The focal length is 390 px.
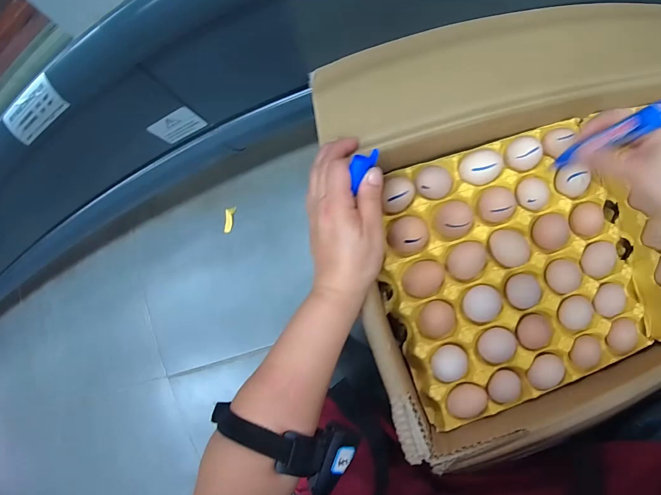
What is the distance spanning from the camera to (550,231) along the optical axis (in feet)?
1.27

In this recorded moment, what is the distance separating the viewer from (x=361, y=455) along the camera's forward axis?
42.0 cm

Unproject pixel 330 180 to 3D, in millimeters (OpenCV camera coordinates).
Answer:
(-1, -56, 327)

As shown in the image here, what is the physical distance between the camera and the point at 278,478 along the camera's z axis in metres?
0.26

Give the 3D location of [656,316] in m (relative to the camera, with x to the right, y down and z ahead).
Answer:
(0.383, 0.088, 0.341)

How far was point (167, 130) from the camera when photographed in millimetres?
477

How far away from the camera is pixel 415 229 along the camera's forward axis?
411mm

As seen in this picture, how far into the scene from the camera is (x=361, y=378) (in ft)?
1.40

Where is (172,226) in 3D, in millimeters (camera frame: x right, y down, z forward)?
(-368, -47, 845)

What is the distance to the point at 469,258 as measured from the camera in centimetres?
40.6

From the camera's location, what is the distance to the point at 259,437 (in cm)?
27.2

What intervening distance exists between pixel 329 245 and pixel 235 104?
28.1cm

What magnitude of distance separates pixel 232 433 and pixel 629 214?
1.580ft

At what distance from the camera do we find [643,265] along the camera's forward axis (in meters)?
0.36

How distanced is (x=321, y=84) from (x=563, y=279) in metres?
0.36
